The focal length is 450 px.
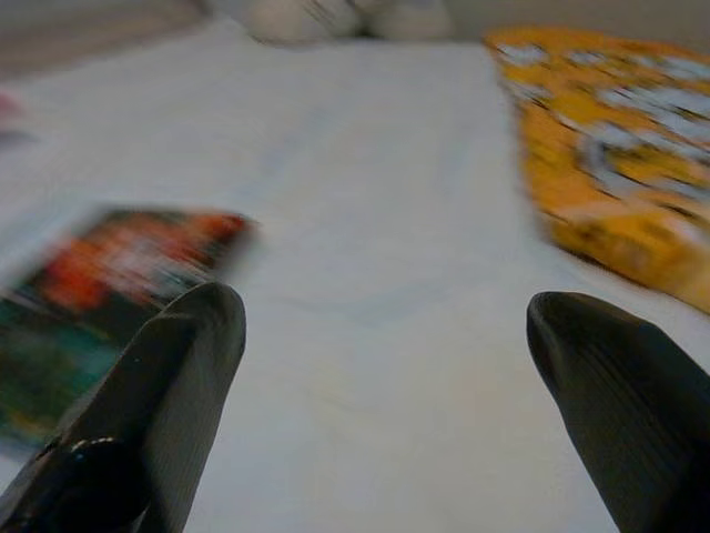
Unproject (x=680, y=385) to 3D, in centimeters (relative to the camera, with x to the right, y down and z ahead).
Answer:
(4.5, 1.7, 6.3)

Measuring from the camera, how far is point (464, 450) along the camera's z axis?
223mm

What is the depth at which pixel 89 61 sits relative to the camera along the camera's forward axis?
833mm

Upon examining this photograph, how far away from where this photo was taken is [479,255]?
0.354 meters

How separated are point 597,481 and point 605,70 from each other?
0.945 metres

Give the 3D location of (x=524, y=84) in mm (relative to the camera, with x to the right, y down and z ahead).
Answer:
(282, -302, 752)

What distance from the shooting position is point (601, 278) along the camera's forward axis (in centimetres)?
33.4

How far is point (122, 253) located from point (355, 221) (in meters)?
0.182

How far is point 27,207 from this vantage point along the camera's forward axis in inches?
15.24

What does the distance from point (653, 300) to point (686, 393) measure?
0.987 ft

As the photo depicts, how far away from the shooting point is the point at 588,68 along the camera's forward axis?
0.836 m

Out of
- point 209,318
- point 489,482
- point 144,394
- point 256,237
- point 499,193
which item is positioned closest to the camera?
point 144,394

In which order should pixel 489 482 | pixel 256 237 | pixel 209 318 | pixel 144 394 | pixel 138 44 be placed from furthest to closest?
pixel 138 44 → pixel 256 237 → pixel 489 482 → pixel 209 318 → pixel 144 394

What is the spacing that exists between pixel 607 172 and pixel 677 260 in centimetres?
16.7

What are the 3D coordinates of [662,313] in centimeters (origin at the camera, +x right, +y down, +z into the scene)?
(20.7, 3.2, 30.4)

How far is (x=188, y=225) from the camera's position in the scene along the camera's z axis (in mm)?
344

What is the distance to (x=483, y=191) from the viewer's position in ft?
1.443

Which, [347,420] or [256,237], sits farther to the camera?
[256,237]

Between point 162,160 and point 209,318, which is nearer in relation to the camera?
point 209,318

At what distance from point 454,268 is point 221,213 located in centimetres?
18.7

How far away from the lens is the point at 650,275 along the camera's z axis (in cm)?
32.4

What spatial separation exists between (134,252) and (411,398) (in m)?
0.216

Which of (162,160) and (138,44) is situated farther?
(138,44)
